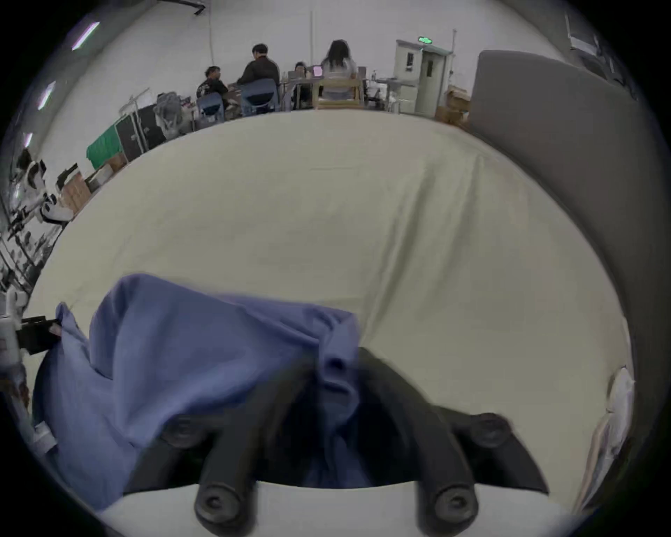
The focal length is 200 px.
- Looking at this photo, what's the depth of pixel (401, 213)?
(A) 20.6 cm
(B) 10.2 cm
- (A)
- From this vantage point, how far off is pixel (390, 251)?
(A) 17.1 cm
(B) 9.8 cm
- (A)
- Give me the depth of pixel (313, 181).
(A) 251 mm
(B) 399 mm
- (A)
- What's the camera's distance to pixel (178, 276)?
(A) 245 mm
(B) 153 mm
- (B)
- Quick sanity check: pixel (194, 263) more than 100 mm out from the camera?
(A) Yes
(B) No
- (A)
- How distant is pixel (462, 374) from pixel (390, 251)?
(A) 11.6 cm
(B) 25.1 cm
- (A)
